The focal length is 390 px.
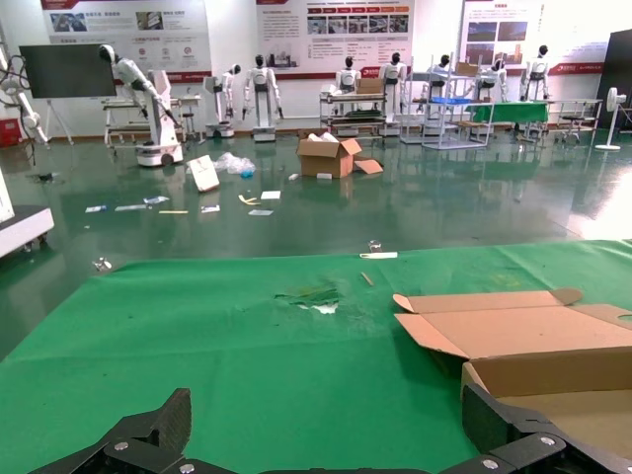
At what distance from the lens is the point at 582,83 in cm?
566.3

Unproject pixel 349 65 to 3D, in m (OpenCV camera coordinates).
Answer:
(0.514, -2.438, 5.555)

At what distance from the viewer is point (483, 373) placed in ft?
1.275

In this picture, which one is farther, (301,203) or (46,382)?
(301,203)

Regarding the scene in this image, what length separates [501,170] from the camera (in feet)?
14.120

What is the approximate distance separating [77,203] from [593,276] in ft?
12.685

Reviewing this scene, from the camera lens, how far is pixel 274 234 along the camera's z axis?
2836mm

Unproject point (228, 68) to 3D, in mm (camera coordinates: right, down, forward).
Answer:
(-1244, -2445, 5666)

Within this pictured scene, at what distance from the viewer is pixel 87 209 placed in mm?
3325

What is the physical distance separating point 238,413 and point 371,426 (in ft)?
0.447

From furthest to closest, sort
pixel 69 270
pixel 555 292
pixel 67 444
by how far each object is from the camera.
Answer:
pixel 69 270, pixel 555 292, pixel 67 444

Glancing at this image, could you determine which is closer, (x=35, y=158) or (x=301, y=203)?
(x=301, y=203)

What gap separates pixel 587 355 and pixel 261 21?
6.062 m

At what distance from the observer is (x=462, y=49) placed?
220.41 inches

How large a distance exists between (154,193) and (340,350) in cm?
369.3

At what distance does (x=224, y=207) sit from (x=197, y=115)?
125.46 inches

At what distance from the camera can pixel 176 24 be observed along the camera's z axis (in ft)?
17.435

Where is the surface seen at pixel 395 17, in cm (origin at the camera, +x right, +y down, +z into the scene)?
(117.0, -310.2, 547.3)

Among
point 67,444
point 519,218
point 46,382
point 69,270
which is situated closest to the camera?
point 67,444

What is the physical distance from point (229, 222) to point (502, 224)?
2088 mm

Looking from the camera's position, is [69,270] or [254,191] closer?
[69,270]

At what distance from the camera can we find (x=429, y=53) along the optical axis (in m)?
5.634

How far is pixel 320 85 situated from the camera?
226.69 inches
